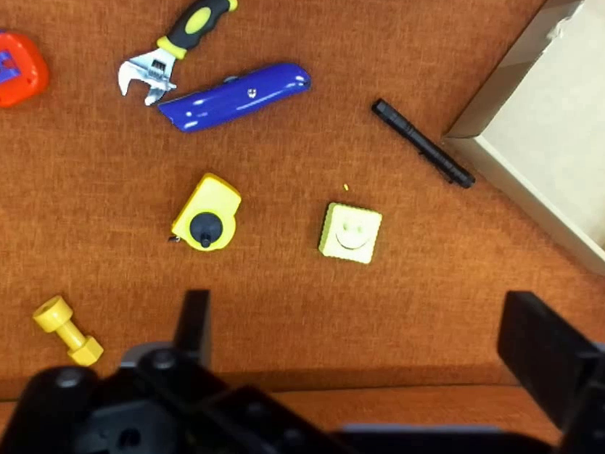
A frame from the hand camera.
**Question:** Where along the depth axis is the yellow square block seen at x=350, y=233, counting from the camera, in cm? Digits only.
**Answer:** 51.2

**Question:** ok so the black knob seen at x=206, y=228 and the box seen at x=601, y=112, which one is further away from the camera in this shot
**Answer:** box

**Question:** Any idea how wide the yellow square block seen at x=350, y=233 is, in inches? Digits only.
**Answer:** 2.1

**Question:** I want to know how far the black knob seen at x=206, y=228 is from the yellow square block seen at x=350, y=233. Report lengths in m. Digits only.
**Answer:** 0.141

